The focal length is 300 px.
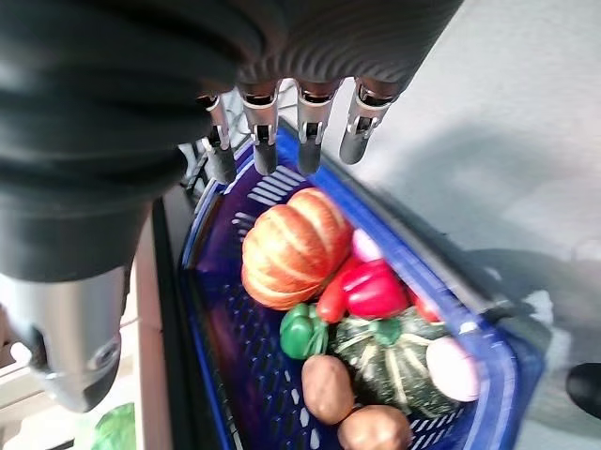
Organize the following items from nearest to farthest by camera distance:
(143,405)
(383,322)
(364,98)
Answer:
1. (364,98)
2. (143,405)
3. (383,322)

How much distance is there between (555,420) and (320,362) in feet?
1.053

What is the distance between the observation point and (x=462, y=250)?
503 mm

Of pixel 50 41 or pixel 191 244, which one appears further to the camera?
pixel 191 244

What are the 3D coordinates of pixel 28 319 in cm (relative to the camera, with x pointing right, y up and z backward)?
(-5.4, -1.7, -6.2)

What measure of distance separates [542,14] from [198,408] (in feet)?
2.596

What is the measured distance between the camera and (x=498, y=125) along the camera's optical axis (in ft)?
1.648

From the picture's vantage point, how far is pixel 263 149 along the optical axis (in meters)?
0.167

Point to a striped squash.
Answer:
[400, 351]

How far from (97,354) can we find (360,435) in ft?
1.440

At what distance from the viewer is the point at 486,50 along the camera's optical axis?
0.527m

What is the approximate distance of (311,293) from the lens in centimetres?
49.6

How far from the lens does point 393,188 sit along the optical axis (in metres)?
0.610

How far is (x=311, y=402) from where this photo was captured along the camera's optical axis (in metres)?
0.443

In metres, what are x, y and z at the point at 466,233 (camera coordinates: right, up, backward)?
(0.306, 0.008, -0.506)

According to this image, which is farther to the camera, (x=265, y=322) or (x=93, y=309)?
(x=265, y=322)

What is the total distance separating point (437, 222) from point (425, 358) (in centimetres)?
24.5

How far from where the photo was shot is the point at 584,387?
36.3 centimetres
